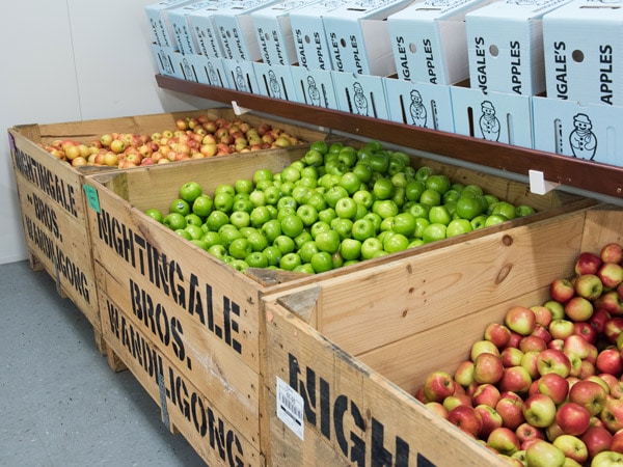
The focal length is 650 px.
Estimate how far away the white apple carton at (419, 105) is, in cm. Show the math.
Opposite edges: (384, 79), (454, 131)
Real size ≈ 28.3 cm
Size in the image = √((454 − 384)² + (131 − 79)²) = 87 px
Depth = focal length × real size / size in the image = 650 × 28.3 / 87 = 211.4 cm
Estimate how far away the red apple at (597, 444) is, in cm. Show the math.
Opposite edges: (586, 447), (612, 435)
Real size ≈ 6.6 cm
Size in the image = √((612 − 586)² + (447 − 435)²) = 29 px
Depth = focal length × real size / size in the image = 650 × 6.6 / 29 = 147.9 cm
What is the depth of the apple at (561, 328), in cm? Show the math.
Opposite edges: (548, 329), (574, 329)
Real size ≈ 7.8 cm
Size in the image = 574 − 548 = 26 px
Depth = focal length × real size / size in the image = 650 × 7.8 / 26 = 195.0 cm
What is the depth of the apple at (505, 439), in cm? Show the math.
Opposite edges: (486, 442), (519, 442)
Real size ≈ 7.8 cm
Size in the image = 519 − 486 = 33 px
Depth = focal length × real size / size in the image = 650 × 7.8 / 33 = 153.6 cm
